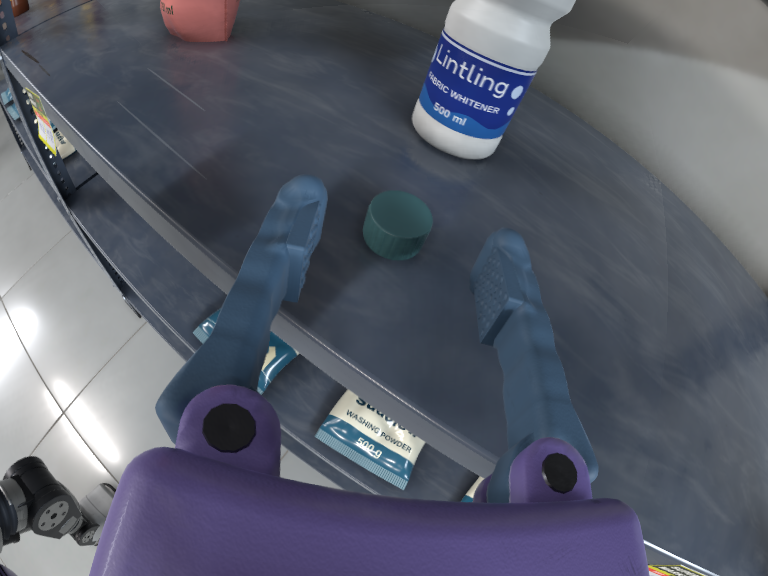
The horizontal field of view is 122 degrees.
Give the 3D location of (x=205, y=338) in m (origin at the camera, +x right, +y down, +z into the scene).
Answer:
(-0.267, 0.075, 0.492)

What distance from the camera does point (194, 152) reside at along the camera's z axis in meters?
0.186

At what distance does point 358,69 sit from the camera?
0.914 ft

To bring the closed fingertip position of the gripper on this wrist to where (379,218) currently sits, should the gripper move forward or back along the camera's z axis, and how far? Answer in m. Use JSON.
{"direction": "forward", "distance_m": 0.030}

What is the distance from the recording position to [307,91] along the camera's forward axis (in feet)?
0.795

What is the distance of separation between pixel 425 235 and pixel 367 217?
0.095 ft

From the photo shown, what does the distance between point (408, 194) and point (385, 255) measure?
3.4cm

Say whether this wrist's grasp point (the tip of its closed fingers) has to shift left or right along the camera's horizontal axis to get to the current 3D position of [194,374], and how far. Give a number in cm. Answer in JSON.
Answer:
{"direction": "left", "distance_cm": 4.3}

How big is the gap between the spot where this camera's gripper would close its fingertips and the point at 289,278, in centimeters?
5.0

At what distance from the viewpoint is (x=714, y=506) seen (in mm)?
137

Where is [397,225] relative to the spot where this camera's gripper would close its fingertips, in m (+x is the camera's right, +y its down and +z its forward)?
(-0.001, -0.009, 0.030)

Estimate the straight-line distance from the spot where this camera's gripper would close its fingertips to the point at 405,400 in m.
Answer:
0.066

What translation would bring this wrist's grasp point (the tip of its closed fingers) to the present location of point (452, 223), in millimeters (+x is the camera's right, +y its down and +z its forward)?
(31, -17, 65)

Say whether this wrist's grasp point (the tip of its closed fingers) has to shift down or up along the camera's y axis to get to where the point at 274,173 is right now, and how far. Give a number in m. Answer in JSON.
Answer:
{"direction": "up", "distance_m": 0.045}

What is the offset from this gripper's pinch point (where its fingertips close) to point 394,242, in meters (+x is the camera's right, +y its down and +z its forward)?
(-0.003, -0.001, 0.031)

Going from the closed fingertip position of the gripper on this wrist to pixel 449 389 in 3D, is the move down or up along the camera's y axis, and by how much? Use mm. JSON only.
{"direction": "down", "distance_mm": 63}

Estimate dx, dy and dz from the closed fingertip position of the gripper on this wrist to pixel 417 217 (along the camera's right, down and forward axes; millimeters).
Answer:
(9, -14, 36)

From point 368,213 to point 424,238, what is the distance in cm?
2.9

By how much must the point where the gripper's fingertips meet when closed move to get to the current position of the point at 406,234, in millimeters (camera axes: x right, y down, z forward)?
(3, -5, 29)

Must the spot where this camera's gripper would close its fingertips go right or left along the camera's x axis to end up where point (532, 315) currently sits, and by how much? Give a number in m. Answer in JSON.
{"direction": "right", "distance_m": 0.037}
